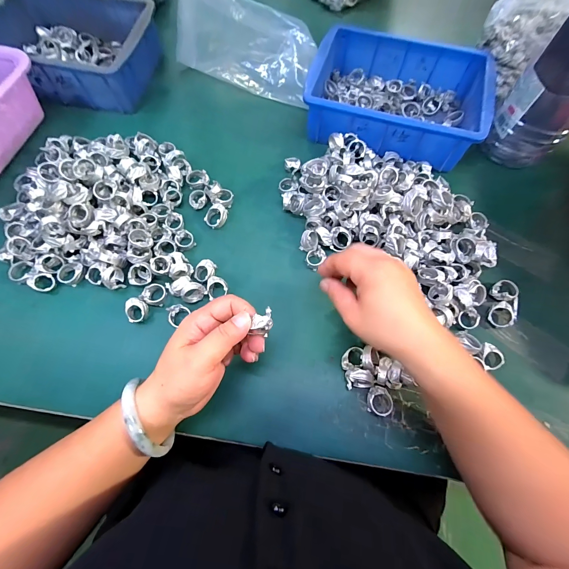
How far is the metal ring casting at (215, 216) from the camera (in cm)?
39.0
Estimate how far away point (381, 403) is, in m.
0.300
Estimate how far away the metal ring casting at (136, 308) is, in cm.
33.7
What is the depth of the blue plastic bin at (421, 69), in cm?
43.2
